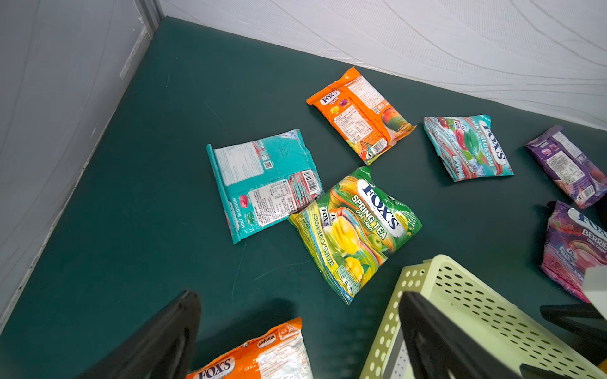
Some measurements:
In image terms, the vertical direction the Spring Tea packet at (357, 224) must move to reach the orange packet at (367, 121) is up.
Which way the pale green basket at (504, 330) moves to reach the teal packet at (264, 171), left or right in the image: left.
Compared with the pale green basket at (504, 330), the orange packet at (367, 121) sits to the left in the photo.
